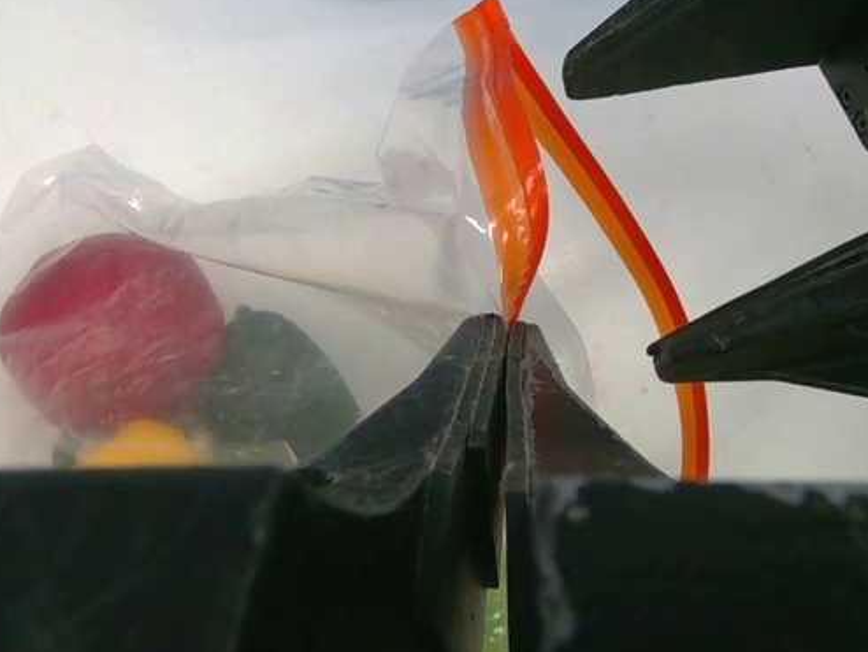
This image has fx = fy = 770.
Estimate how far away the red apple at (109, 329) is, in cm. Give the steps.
Actual span ≈ 7.2 cm
Edge pixels: (77, 243), (142, 418)
Apparent span = √((142 - 77)² + (418 - 243)²) = 187 px
Depth = focal length × actual span / apparent span = 770 × 7.2 / 187 = 29.6 cm
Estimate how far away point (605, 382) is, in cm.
40.0
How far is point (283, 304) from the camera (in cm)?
33.8
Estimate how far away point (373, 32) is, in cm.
43.8
